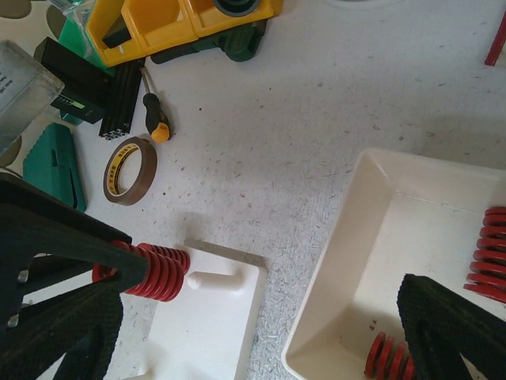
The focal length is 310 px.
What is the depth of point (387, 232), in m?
0.234
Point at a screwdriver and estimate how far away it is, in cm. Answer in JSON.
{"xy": [156, 122], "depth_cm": 41.5}
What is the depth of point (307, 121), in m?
0.307
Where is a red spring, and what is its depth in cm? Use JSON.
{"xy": [389, 362], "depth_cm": 19.5}
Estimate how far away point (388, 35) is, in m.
0.284
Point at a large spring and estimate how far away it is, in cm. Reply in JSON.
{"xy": [487, 279], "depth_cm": 17.6}
